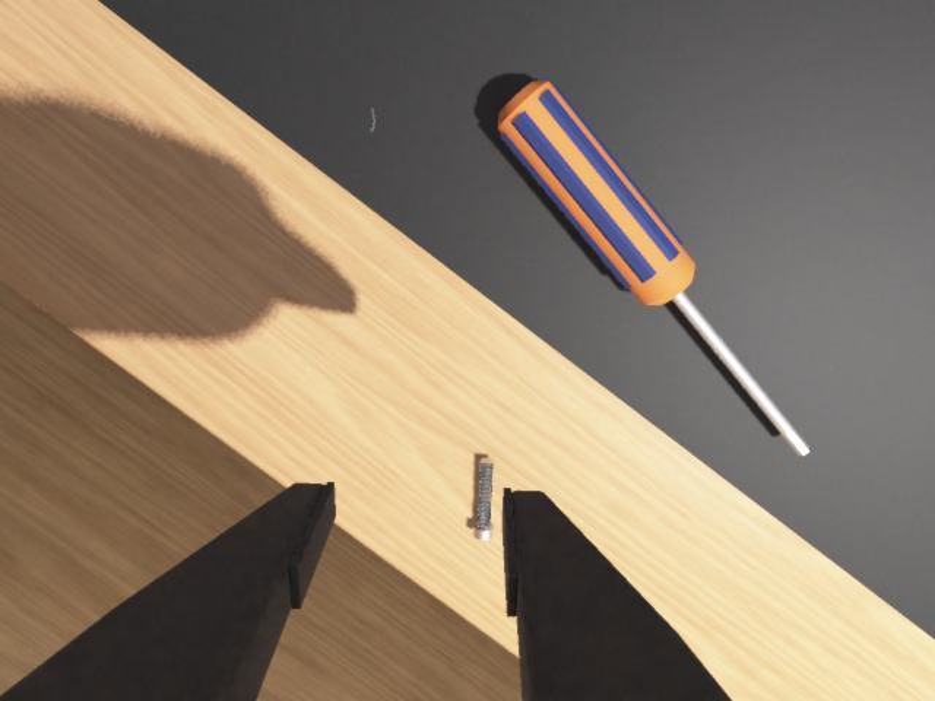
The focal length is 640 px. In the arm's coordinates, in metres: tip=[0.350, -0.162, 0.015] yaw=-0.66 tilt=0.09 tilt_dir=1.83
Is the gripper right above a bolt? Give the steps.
Bolt: at (484, 501)
Where the gripper would land: (465, 363)
Gap right in the image ≈ 0.008 m
Gap up in the image ≈ -0.049 m
Image right, in the arm's axes = (cos(yaw), sin(yaw)) = (cos(-0.66), sin(-0.66)) = (0.790, -0.613)
Image up, in the arm's axes = (-sin(yaw), cos(yaw)) = (0.613, 0.790)
Move = gap right · image right + gap up · image up = 0.008 · (0.790, -0.613) + (-0.049) · (0.613, 0.790) = (-0.024, -0.044) m
Goal = tip + move = (0.350, -0.162) + (-0.024, -0.044) = (0.326, -0.206) m
Length of the move = √((-0.024)² + (-0.044)²) = 0.050 m
Lined up (within 0.02 m)? 0.050 ≥ 0.02, so no
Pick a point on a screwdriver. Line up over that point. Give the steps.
Screwdriver: at (614, 216)
Where the gripper would land: (465, 363)
Gap right in the image ≈ 0.044 m
Gap up in the image ≈ 0.053 m
Image right, in the arm's axes = (cos(yaw), sin(yaw)) = (cos(-0.66), sin(-0.66)) = (0.790, -0.613)
Image up, in the arm's axes = (-sin(yaw), cos(yaw)) = (0.613, 0.790)
Move = gap right · image right + gap up · image up = 0.044 · (0.790, -0.613) + 0.053 · (0.613, 0.790) = (0.067, 0.015) m
Goal = tip + move = (0.350, -0.162) + (0.067, 0.015) = (0.417, -0.147) m
Length of the move = √(0.067² + 0.015²) = 0.069 m
Lined up before moving (within 0.02 m)? 0.069 ≥ 0.02, so no
